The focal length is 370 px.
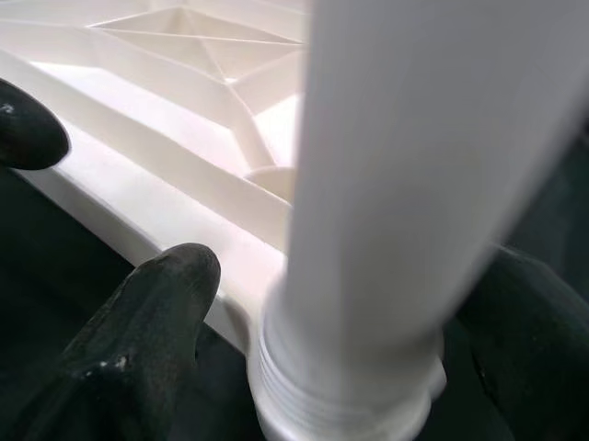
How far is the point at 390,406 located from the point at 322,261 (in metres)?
0.039

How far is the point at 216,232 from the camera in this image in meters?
0.149

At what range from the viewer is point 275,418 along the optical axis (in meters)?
0.079

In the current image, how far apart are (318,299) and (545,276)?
4.3 cm

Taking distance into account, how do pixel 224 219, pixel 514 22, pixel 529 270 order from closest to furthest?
1. pixel 514 22
2. pixel 529 270
3. pixel 224 219

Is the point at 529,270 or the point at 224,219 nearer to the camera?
the point at 529,270

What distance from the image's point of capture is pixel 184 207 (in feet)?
0.524

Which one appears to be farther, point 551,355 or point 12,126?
point 12,126

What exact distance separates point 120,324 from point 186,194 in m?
0.105

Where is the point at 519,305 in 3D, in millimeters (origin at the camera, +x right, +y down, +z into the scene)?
(41, 17, 67)

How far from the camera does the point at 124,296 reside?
6.6cm

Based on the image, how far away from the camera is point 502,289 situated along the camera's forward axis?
6.9cm

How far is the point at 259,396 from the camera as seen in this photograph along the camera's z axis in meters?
0.082

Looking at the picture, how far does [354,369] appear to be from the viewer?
0.073 metres

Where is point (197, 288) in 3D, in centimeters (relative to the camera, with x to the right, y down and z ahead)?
(-2.0, 1.5, 7.5)

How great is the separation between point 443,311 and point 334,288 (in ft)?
0.072

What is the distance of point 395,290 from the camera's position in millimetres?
62

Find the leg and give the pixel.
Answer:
[386,184]
